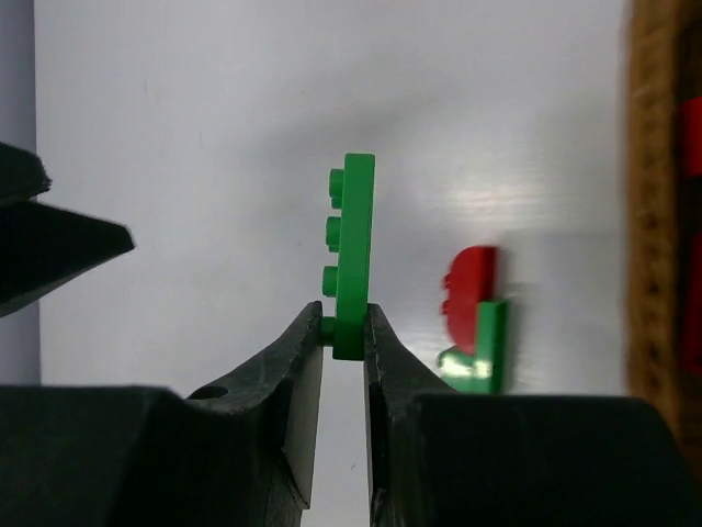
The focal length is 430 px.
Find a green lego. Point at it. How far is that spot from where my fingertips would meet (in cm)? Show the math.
Where the fingertips would meet: pixel (344, 314), depth ≈ 14.9 cm
Green lego: pixel (344, 280), depth ≈ 12.5 cm
Forward = object depth − fingertip depth = 12.5 − 14.9 = -2.4 cm
Right of the fingertips ≈ 0.1 cm
Down from the fingertips ≈ -1.3 cm
Distance = √(forward² + right² + down²) = √((-2.4)² + 0.1² + (-1.3)²) = 2.7 cm
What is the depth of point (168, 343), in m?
0.450
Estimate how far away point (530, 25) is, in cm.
24.8
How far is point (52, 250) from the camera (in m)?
0.210
